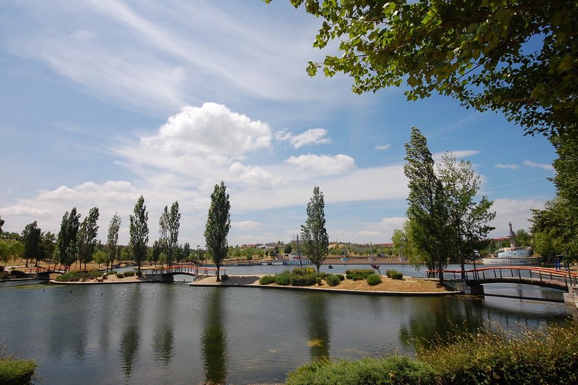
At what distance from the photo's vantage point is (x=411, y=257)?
47982mm

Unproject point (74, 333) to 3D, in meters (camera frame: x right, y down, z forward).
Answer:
(-13.38, 8.80, 19.45)

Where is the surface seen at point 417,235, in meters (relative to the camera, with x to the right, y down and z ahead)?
(15.26, 5.14, 38.06)

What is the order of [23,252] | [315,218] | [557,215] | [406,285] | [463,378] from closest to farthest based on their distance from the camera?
[463,378]
[557,215]
[406,285]
[315,218]
[23,252]

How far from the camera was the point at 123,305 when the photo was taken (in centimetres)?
3035

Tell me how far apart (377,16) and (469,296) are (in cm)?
3458

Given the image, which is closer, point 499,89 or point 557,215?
point 499,89

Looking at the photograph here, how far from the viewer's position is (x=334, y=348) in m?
15.7

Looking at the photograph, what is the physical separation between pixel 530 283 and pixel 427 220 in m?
11.0

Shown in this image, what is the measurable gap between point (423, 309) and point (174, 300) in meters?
24.9

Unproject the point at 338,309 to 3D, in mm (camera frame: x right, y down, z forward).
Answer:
(4158, 9891, 26703)

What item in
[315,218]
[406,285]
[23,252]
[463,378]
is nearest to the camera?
[463,378]

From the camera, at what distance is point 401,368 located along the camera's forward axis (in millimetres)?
8269

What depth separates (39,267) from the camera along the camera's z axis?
65.4m

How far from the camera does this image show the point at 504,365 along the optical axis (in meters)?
8.03

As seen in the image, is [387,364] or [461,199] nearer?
[387,364]

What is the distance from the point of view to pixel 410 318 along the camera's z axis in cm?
2210

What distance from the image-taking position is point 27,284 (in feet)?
166

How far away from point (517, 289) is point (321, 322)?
28.4 meters

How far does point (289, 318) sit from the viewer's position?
2328 cm

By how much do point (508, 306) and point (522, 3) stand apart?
95.0 ft

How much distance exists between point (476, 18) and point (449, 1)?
1.75 ft

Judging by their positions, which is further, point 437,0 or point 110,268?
point 110,268
